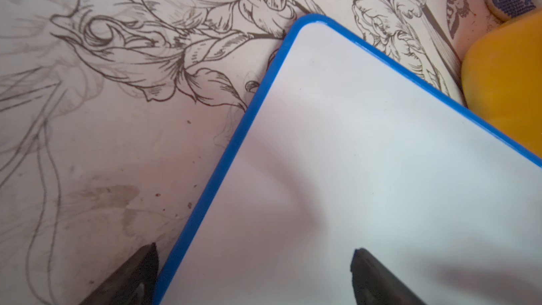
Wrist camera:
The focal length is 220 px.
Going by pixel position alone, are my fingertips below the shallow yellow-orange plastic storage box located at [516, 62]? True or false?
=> true
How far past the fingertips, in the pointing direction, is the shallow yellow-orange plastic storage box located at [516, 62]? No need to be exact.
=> ~5 inches
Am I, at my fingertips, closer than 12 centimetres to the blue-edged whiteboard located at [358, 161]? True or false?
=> true
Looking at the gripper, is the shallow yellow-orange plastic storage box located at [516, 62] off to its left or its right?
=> right
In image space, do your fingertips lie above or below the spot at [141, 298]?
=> above
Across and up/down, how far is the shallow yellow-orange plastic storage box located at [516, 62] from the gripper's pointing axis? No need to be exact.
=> 8 inches to the right, 2 inches up
